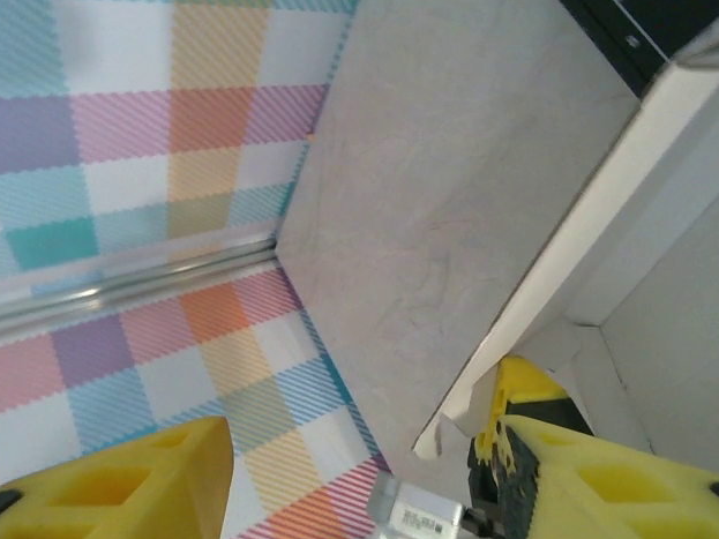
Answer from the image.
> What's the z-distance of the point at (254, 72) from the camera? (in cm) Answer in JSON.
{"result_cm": 46.5}
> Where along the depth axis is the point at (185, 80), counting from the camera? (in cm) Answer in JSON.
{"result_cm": 43.4}
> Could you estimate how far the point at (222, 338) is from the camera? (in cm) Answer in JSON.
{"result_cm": 69.7}
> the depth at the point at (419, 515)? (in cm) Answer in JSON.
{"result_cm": 22.4}
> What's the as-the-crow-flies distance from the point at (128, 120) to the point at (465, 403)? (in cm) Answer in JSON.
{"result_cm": 40.8}
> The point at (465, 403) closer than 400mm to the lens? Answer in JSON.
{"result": true}
